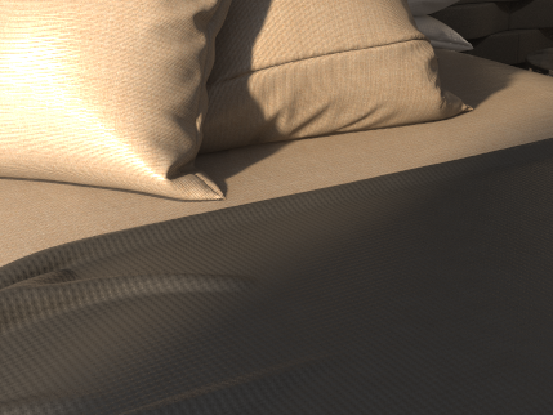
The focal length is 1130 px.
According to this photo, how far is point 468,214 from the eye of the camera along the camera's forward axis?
149 cm

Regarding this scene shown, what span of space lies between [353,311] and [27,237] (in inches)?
19.4

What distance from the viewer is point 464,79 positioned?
233 cm

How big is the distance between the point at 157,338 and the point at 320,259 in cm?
26

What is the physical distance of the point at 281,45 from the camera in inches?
71.2

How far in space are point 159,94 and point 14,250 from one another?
0.31 metres

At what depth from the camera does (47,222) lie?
153 cm

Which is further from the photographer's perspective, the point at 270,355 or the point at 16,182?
the point at 16,182

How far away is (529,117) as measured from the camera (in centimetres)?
203

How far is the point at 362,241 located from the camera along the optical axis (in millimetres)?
1398

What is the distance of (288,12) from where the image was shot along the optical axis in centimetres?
183

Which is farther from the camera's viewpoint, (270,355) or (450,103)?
(450,103)

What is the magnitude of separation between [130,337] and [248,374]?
0.15 m

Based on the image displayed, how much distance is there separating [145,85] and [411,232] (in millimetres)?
440

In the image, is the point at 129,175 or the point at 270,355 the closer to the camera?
the point at 270,355

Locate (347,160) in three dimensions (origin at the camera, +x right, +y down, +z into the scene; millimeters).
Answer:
(113, -74, 1794)

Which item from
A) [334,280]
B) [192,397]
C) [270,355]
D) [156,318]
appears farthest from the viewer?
[334,280]

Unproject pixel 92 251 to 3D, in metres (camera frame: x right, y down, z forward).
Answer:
(-0.22, 0.05, 1.36)

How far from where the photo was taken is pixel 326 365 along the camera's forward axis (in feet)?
3.62

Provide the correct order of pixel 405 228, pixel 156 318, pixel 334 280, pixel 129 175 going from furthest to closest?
pixel 129 175, pixel 405 228, pixel 334 280, pixel 156 318

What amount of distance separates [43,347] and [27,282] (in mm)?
103

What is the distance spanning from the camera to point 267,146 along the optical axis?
73.6 inches

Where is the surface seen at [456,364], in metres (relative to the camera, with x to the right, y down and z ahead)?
(0.18, 0.15, 1.11)
